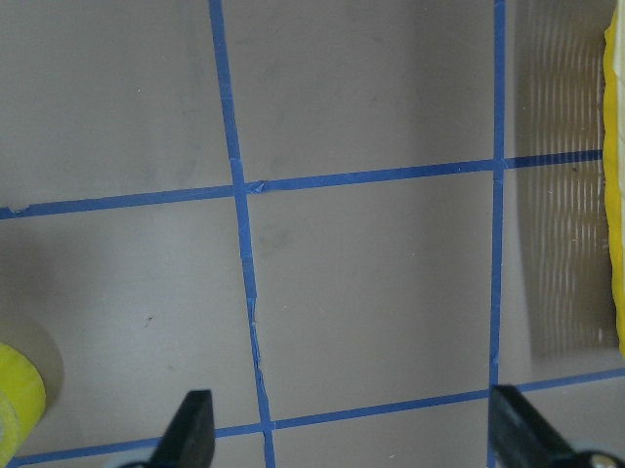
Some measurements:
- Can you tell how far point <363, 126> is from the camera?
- 39.3 centimetres.
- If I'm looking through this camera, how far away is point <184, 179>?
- 38.5 centimetres.
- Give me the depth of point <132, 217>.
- 38.7 centimetres.
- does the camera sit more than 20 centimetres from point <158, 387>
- Yes.
